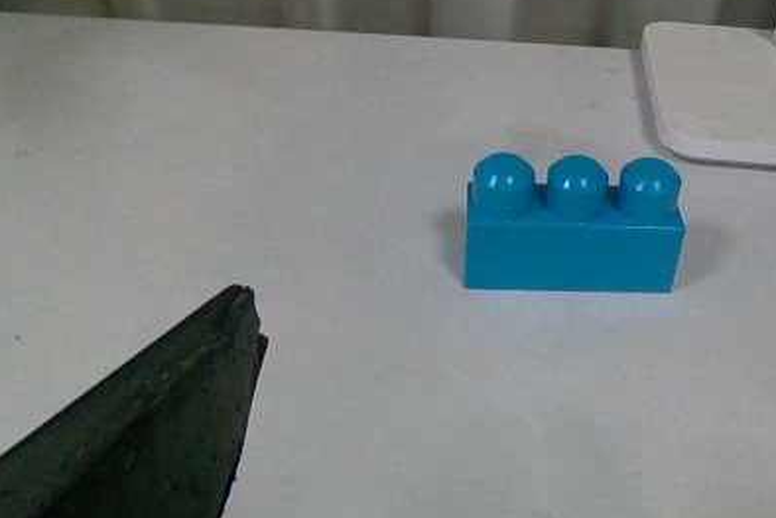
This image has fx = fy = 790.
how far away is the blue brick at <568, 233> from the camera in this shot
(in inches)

The depth is 13.4 inches.

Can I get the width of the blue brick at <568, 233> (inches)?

I'd say 2.4 inches.

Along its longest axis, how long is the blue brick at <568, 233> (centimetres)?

About 9.4 centimetres.

